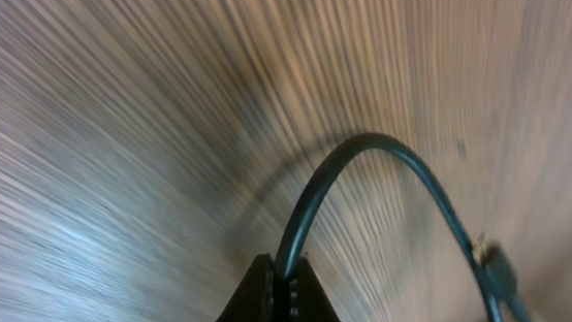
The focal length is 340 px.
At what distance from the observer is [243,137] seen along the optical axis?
0.103m

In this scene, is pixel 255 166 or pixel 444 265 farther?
pixel 444 265

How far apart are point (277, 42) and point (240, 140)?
32 millimetres

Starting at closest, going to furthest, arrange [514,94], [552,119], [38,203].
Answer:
[38,203], [514,94], [552,119]

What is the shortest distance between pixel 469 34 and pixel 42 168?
0.142 m

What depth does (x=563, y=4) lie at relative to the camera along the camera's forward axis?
0.451ft

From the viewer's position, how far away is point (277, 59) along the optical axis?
3.62 inches

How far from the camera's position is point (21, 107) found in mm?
71

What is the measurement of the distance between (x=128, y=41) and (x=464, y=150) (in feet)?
0.545

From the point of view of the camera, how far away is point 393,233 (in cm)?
20.0

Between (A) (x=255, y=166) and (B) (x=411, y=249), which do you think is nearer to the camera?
(A) (x=255, y=166)

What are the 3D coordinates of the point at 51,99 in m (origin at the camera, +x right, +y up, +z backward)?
(-0.052, 0.014, -0.072)

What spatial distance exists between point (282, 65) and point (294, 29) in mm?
10

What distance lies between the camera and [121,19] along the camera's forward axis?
6.9 cm

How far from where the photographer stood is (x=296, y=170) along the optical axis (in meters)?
0.124

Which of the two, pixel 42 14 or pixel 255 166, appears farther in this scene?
pixel 255 166

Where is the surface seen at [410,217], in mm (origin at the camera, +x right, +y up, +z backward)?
(73, -33, -196)

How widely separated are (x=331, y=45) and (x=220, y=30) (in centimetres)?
3.4

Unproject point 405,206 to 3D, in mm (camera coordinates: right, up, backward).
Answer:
(65, -25, -184)

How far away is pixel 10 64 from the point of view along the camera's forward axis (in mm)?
65

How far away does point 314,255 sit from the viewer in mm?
173

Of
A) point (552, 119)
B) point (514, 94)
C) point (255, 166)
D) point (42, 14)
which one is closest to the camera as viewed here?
point (42, 14)

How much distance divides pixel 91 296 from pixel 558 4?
0.696 ft
